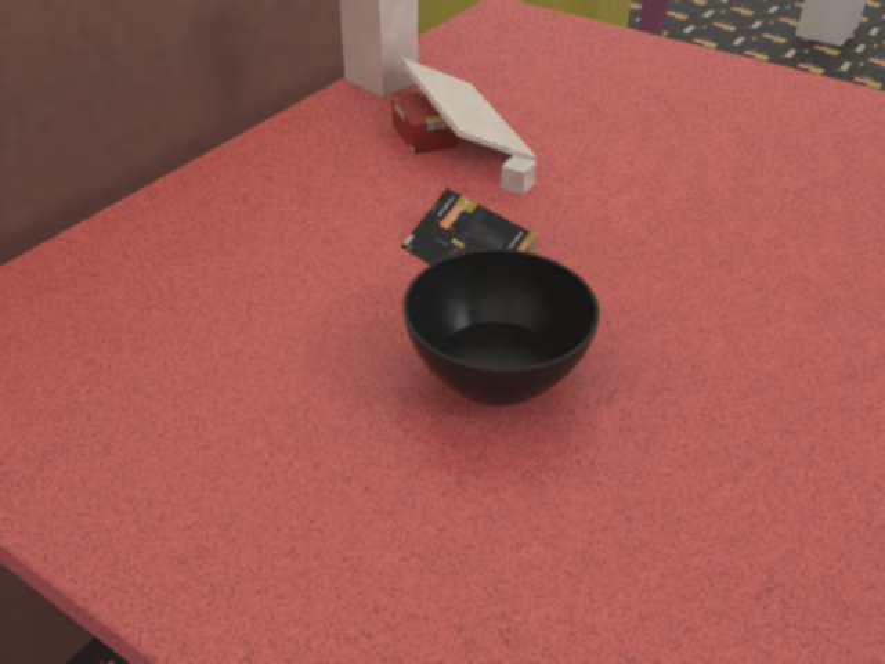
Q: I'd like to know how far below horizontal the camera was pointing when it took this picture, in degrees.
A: 40
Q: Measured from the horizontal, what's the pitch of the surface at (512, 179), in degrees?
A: 90
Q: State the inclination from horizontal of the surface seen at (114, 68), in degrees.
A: 90
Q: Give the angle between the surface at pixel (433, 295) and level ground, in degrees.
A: 69
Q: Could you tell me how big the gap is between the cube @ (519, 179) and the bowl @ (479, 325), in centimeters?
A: 16.6
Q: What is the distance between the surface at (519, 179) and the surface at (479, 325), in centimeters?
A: 19.4
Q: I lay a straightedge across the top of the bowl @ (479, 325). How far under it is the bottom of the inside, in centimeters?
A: 4.7
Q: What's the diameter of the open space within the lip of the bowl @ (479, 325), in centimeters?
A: 12.0
